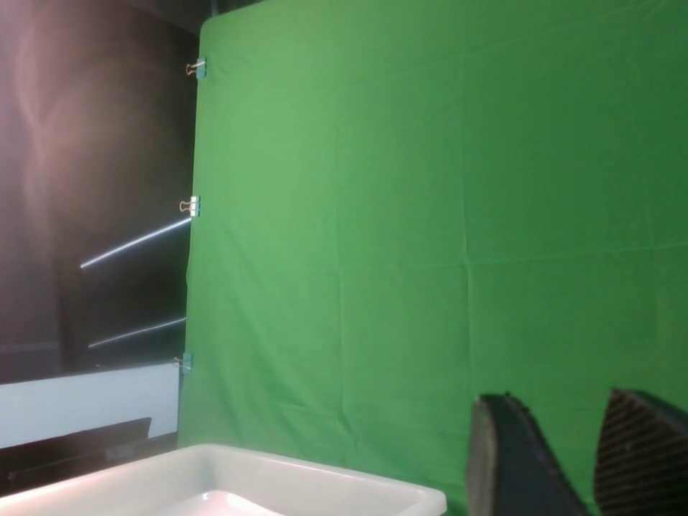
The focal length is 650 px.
Calculate the distance from the spot at (319, 318) to the spot at (479, 221). In centimeters, please.

roughly 26.0 cm

Compute the norm of the vector from the spot at (324, 303) to the spot at (103, 50). In centimeters, please.

roughly 80.0 cm

Between the spot at (319, 318) and the spot at (479, 221), which is further from where the shot was taken?

the spot at (319, 318)

Quick one: depth of the spot at (324, 303) in centimeters?

roughly 88.4 cm

